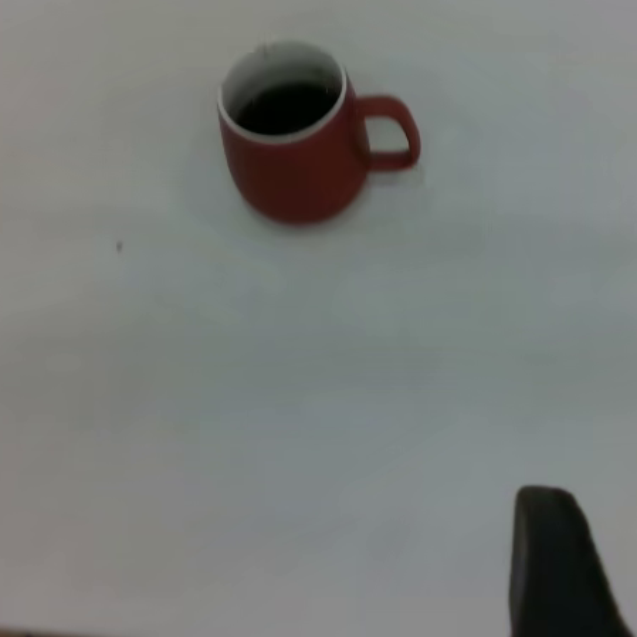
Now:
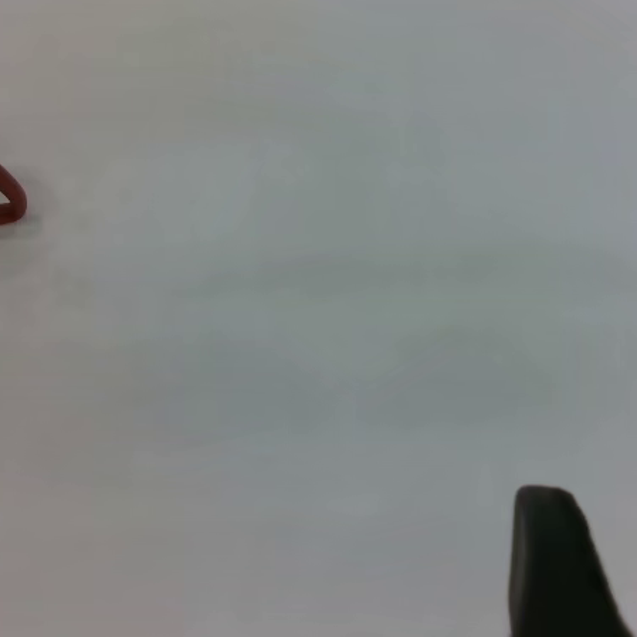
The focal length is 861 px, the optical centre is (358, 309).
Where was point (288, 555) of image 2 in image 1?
[405, 547]
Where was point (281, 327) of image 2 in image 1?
[407, 319]
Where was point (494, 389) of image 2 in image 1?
[623, 397]
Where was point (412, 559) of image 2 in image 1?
hidden
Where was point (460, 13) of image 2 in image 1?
[606, 3]
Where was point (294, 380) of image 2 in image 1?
[417, 374]
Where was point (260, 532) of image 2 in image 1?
[378, 522]
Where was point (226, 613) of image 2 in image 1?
[342, 598]
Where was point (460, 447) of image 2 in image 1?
[584, 454]
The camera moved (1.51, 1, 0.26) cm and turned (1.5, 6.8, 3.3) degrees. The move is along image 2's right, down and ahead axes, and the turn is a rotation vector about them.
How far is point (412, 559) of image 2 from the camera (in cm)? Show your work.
In image 1: hidden, so can't triangulate
Estimated depth ≈ 46.8 cm
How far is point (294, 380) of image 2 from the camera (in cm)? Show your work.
In image 1: (417, 374)
Lens distortion: small
Without the rotation = (417, 374) rotated by (-1.5, -6.8, -3.3) degrees = (319, 396)
Parallax in x = 319 − 294 = 25 px
Pixels from centre = 319 − 358 = -39 px
Depth = (focal length × move right − pixels from centre × move ahead) ÷ parallax = (861 × 1.51 − (-39) × 0.26) ÷ 25 = (1300.11 − (-10.14)) ÷ 25 = 1310.25 ÷ 25 = 52.4 cm
